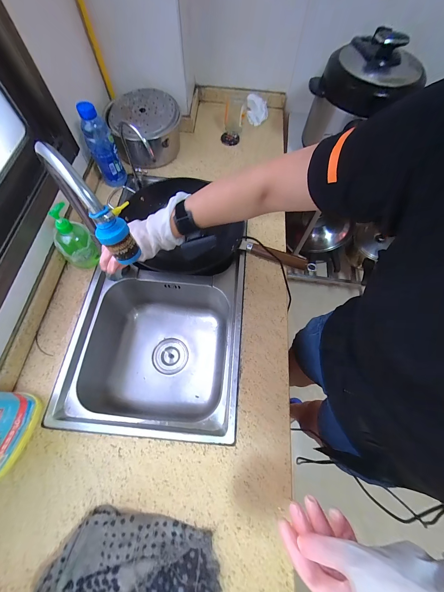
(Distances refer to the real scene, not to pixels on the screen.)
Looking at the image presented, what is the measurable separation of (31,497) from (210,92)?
53.95 inches

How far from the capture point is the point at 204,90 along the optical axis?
98.7 centimetres

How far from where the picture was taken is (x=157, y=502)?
17.42 inches

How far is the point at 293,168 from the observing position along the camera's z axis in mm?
317

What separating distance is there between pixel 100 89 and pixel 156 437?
3.525 ft

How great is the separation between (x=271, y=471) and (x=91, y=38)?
1214mm

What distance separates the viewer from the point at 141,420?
0.514 meters

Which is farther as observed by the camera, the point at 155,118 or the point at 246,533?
the point at 155,118

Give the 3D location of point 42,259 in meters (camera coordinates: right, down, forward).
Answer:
(-0.438, -0.090, 0.587)

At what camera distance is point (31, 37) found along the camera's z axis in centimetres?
68.8

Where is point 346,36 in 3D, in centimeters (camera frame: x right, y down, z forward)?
(34.5, -71.8, 66.6)

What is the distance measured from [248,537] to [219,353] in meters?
0.416

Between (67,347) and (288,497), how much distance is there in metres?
0.558

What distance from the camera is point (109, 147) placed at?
2.195 ft

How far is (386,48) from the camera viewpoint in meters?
0.599

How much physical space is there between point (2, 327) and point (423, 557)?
0.743 meters

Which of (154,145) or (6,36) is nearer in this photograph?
(6,36)

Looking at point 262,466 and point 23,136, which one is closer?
point 262,466

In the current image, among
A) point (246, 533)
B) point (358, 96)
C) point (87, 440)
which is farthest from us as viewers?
point (358, 96)

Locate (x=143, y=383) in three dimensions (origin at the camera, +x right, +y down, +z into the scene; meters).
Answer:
(-0.236, 0.266, 0.727)

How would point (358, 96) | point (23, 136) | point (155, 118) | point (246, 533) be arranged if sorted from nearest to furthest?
point (246, 533) < point (23, 136) < point (358, 96) < point (155, 118)

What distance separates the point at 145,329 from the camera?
79.2 centimetres

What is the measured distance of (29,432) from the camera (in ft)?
1.490
